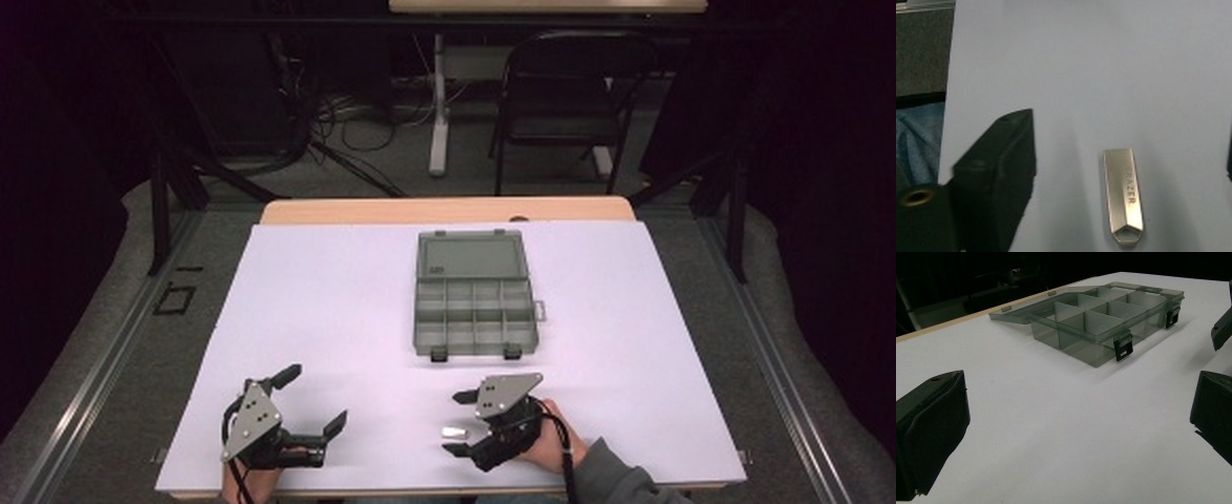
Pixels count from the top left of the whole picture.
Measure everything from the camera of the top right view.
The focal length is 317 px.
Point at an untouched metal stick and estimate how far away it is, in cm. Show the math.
Position in the image: (1123, 196)
Endpoints: (1117, 149), (1129, 248)
Apparent size = sqrt((1129 - 1117)^2 + (248 - 149)^2) = 100 px
Real size: about 3.9 cm
Depth = focal length * real size / apparent size = 317 * 3.9 / 100 = 12.4 cm
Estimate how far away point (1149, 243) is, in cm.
11.7
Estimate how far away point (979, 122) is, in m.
0.15
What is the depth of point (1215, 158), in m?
0.14
